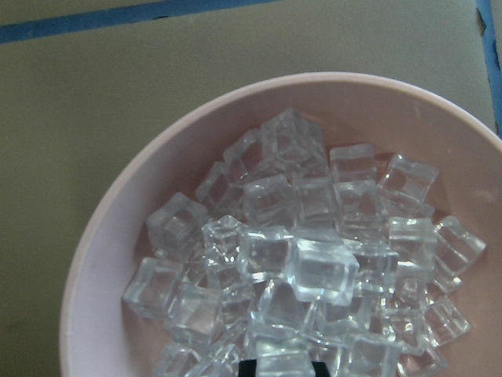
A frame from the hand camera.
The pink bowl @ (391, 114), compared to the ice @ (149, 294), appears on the right side in the image.
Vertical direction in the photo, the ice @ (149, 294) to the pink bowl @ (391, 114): up.
